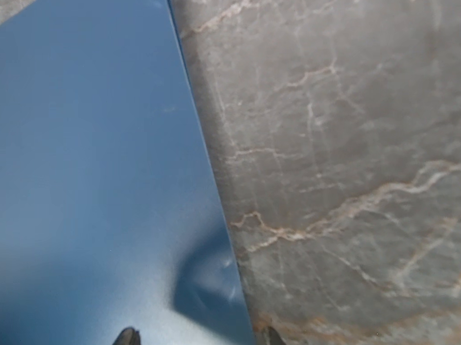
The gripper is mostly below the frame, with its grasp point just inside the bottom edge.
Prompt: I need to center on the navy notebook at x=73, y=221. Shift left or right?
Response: left

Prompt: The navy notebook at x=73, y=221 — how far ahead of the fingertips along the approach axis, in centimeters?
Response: about 3.6 centimeters

